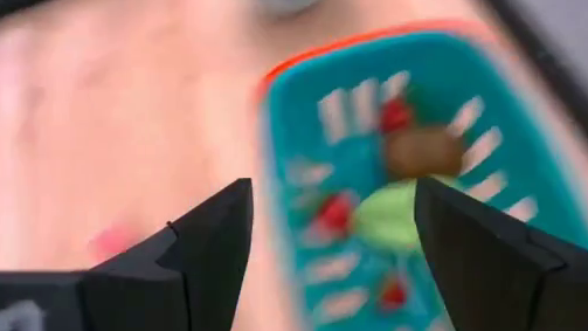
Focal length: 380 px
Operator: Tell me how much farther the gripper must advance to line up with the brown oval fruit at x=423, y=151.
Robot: Roughly 0.144 m ahead of the tips.
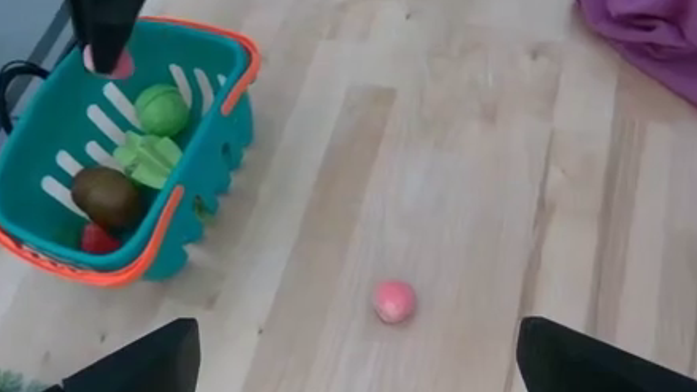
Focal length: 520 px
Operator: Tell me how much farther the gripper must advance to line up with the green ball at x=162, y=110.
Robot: Roughly 0.393 m ahead of the tips.
